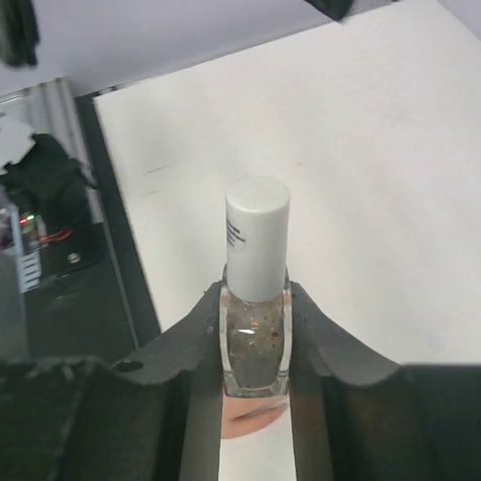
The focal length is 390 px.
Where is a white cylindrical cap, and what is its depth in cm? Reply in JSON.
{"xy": [258, 200], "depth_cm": 9.7}
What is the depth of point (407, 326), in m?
0.487
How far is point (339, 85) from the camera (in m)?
0.686
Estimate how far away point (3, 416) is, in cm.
3.2
